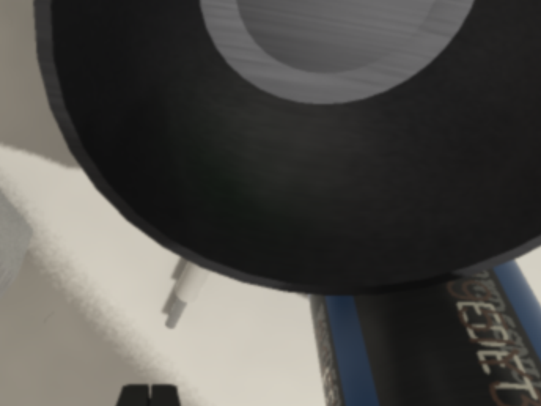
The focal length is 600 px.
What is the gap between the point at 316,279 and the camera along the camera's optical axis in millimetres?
146

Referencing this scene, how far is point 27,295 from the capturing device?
0.679 feet

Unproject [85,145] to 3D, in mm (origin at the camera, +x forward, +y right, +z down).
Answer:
(116, -37, -11)

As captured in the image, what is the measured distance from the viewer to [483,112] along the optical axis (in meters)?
0.15

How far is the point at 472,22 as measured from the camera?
14.7 cm

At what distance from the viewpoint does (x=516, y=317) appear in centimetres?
15.3

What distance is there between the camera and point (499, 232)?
5.66 inches

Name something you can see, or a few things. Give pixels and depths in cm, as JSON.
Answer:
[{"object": "bowl", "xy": [397, 27], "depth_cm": 14.9}, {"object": "plug", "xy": [187, 291], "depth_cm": 19.8}]

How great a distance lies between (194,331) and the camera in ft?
0.73

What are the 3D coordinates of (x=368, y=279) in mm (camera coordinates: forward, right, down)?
(147, 22, 17)

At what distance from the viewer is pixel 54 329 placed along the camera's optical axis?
21.9 centimetres
